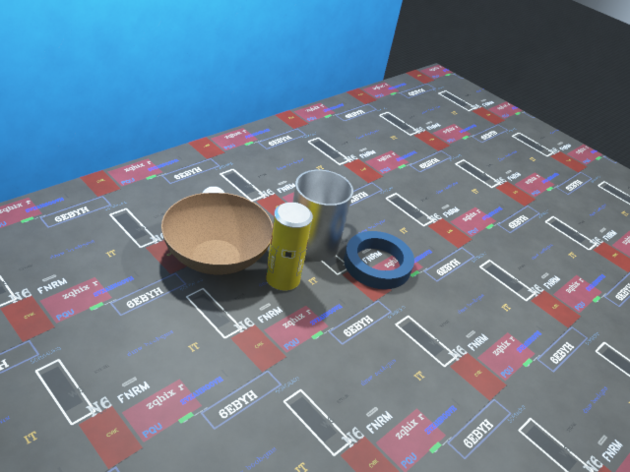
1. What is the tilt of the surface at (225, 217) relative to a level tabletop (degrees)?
approx. 49 degrees
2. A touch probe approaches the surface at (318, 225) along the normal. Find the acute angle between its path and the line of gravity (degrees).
approx. 89 degrees
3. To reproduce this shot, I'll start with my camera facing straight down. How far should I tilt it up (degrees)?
approx. 49 degrees
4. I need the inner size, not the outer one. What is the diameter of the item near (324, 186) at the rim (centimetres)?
approx. 8.4 centimetres
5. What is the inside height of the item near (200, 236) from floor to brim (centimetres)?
approx. 6.1 centimetres
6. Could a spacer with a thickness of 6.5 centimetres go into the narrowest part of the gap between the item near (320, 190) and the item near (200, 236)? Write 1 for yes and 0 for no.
0
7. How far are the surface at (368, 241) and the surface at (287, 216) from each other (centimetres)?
approx. 21.2 centimetres
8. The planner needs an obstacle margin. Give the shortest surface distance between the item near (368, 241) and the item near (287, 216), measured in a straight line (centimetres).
approx. 8.1 centimetres
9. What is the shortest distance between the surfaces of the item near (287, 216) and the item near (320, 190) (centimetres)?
approx. 3.2 centimetres
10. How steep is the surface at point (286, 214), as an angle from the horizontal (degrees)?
approx. 1 degree
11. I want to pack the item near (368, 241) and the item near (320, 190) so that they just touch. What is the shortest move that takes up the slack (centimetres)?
approx. 1.2 centimetres
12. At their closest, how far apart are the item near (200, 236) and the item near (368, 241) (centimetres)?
approx. 12.6 centimetres
